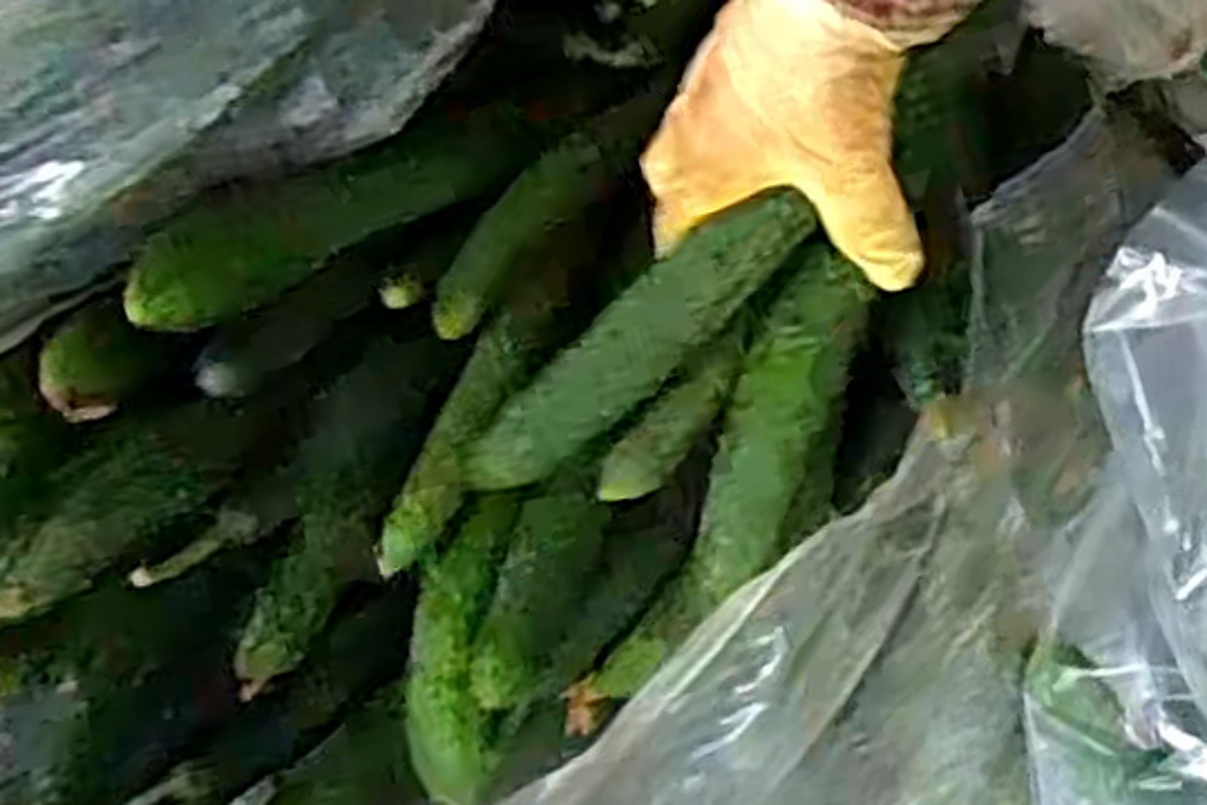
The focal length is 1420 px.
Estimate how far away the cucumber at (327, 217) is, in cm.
48.6
